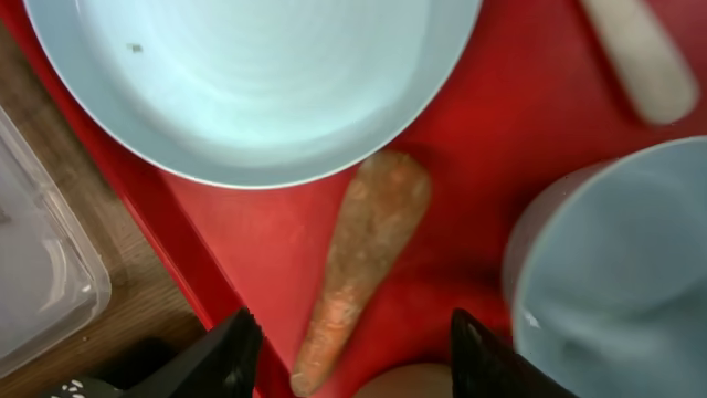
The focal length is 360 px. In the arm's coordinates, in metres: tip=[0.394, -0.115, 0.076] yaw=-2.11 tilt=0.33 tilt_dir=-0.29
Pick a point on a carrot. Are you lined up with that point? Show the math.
Carrot: pixel (389, 192)
Going straight down, the gripper lands at: (362, 262)
Gap right in the picture ≈ 0.011 m
Gap up in the picture ≈ 0.030 m
Picture right, in the arm's axes = (cos(yaw), sin(yaw)) = (cos(-2.11), sin(-2.11)) = (-0.513, -0.858)
Picture up, in the arm's axes = (-sin(yaw), cos(yaw)) = (0.858, -0.513)
Move = gap right × picture right + gap up × picture up = 0.011 × (-0.513, -0.858) + 0.030 × (0.858, -0.513) = (0.020, -0.025) m
Target = tip + move = (0.394, -0.115) + (0.020, -0.025) = (0.414, -0.140) m
Distance to move = √(0.020² + (-0.025)²) = 0.032 m
Lined up (within 0.02 m)? 0.032 ≥ 0.02, so no
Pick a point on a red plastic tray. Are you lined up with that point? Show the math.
Red plastic tray: pixel (528, 117)
Going straight down, the gripper lands at: (362, 262)
Gap right in the picture ≈ 0.074 m
Gap up in the picture ≈ 0.062 m
Picture right, in the arm's axes = (cos(yaw), sin(yaw)) = (cos(-2.11), sin(-2.11)) = (-0.513, -0.858)
Picture up, in the arm's axes = (-sin(yaw), cos(yaw)) = (0.858, -0.513)
Move = gap right × picture right + gap up × picture up = 0.074 × (-0.513, -0.858) + 0.062 × (0.858, -0.513) = (0.015, -0.095) m
Target = tip + move = (0.394, -0.115) + (0.015, -0.095) = (0.409, -0.210) m
Distance to move = √(0.015² + (-0.095)²) = 0.096 m
Lined up (within 0.02 m)? 0.096 ≥ 0.02, so no
